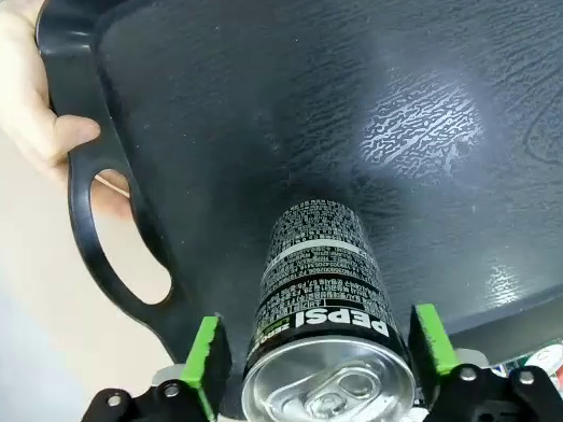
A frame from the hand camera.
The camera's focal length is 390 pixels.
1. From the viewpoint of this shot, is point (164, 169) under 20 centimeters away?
no
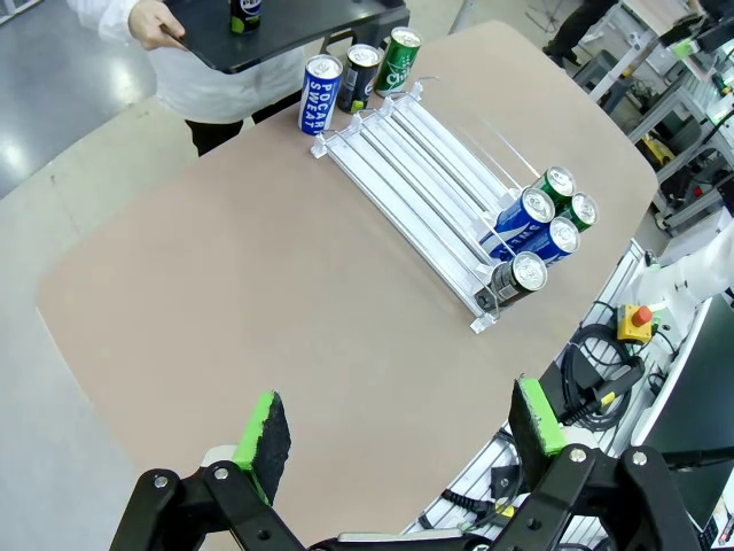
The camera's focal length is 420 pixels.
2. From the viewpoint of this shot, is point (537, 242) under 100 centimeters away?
yes
